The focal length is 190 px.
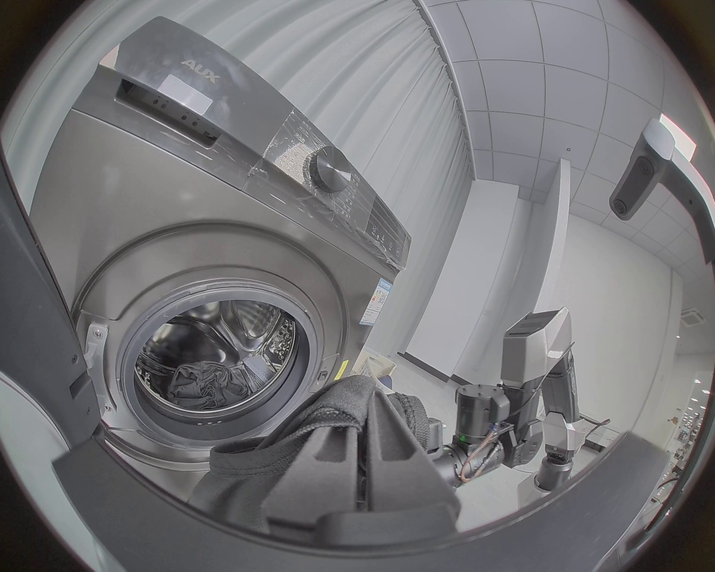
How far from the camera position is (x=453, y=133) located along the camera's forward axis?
157.5 cm

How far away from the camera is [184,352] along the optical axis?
17.13 inches

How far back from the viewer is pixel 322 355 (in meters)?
0.376

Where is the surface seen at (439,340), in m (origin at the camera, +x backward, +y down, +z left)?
(-2.308, 0.698, -1.043)

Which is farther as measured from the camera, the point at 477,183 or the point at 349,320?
the point at 477,183

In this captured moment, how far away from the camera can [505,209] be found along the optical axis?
2.242m

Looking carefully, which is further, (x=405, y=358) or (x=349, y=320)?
(x=405, y=358)

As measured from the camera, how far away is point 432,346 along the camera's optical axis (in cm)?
232.8

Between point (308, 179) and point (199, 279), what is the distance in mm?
168

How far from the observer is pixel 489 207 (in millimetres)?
2344

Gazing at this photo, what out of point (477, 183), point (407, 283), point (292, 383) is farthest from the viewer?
point (477, 183)

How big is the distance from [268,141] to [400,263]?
0.347 metres

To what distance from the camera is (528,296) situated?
2.025m

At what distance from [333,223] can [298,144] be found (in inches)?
4.48

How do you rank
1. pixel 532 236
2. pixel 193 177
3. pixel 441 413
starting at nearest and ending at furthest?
pixel 193 177 < pixel 441 413 < pixel 532 236

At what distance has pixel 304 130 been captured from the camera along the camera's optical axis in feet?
0.611

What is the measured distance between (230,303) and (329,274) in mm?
337

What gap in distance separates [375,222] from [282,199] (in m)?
0.175

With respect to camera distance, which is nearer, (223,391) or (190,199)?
(190,199)

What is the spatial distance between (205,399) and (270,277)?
0.354m

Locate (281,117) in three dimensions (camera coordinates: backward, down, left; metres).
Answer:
(-0.160, -0.184, 0.083)

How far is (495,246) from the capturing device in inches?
87.89

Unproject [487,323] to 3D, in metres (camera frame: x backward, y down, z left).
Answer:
(-2.192, 0.485, -1.678)
